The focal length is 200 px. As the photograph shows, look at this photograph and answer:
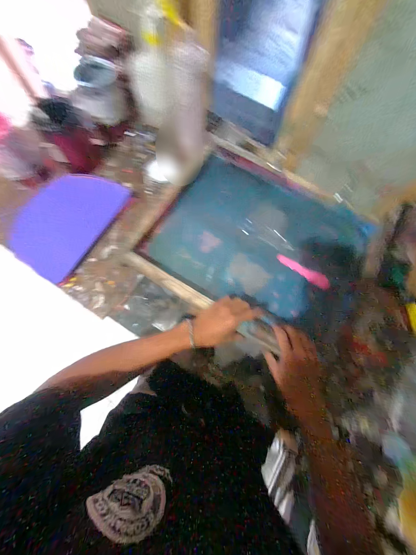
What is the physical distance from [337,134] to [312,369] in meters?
0.615

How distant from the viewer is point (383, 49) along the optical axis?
16.48 inches

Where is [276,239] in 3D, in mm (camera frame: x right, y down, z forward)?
(182, -101, 545)

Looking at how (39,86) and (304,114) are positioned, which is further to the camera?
(39,86)

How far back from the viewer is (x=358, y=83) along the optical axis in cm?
47.5

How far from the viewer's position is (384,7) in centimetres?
38.7

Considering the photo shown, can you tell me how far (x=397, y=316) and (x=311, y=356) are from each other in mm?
236

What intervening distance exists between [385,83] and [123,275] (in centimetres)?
72.9

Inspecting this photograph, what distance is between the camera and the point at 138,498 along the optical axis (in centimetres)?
18.7

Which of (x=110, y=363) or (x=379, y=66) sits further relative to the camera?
(x=379, y=66)

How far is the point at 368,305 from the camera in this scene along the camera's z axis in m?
0.492

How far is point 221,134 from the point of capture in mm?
664

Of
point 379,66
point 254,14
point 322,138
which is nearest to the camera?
point 379,66

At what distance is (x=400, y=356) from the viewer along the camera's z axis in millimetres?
471

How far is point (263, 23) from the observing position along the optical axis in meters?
1.699

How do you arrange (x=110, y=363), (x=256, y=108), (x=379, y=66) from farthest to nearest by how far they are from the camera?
(x=256, y=108)
(x=379, y=66)
(x=110, y=363)

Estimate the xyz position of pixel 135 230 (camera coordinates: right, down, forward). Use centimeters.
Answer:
(-18.0, -11.8, 50.8)

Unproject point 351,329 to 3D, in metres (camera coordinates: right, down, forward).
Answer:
(0.343, 0.123, 0.486)

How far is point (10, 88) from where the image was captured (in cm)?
115.7

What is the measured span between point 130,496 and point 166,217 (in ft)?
1.670

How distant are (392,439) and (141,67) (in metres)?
1.045

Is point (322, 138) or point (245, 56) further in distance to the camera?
point (245, 56)

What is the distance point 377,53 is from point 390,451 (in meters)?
0.827
